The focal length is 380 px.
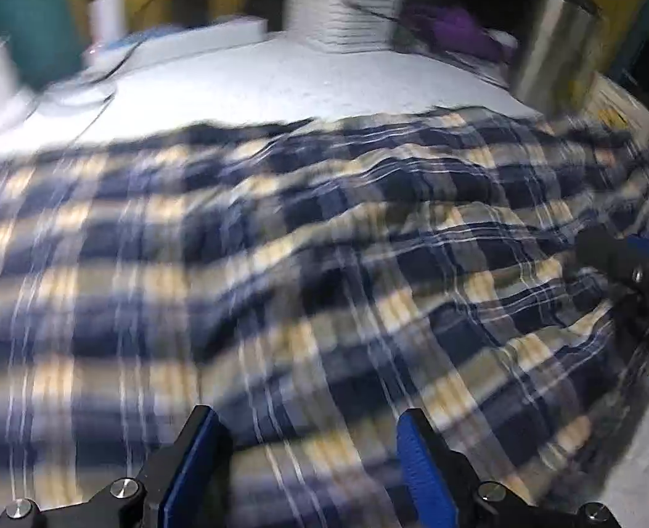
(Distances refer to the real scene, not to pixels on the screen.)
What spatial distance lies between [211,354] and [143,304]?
0.111 feet

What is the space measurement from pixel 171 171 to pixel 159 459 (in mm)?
148

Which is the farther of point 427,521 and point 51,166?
point 51,166

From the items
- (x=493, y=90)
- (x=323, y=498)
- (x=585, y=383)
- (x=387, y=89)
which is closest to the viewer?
(x=323, y=498)

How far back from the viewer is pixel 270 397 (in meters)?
0.117

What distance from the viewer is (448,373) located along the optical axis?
5.08 inches

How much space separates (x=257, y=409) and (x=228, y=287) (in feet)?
0.156

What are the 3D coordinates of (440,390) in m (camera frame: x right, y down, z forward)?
(0.042, 0.044, 0.125)

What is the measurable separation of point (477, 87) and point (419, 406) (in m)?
0.388

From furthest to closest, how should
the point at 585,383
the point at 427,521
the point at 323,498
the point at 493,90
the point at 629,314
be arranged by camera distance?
the point at 493,90
the point at 629,314
the point at 585,383
the point at 323,498
the point at 427,521

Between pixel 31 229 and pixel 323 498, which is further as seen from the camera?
pixel 31 229

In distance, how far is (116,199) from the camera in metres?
0.164

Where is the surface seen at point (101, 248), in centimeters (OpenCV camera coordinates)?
(-9.6, -1.0, 14.4)

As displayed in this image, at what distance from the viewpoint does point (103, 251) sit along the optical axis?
5.60 inches

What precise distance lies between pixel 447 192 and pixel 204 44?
306 mm

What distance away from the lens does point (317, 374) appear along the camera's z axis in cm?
12.3

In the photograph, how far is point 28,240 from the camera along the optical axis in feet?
0.468

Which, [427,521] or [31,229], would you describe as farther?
[31,229]

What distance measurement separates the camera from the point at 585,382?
128 mm

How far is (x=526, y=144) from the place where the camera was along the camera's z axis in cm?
22.4

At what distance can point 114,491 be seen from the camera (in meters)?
0.062

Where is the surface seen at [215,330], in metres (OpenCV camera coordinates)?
(-0.039, 0.023, 0.129)

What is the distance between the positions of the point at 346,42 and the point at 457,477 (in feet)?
1.354
